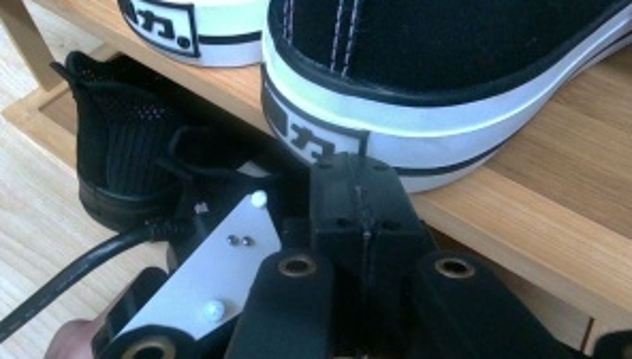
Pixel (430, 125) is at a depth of 9.4 cm.
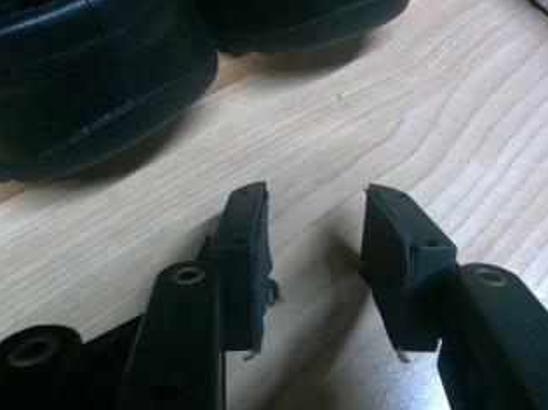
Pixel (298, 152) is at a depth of 12.7 cm.
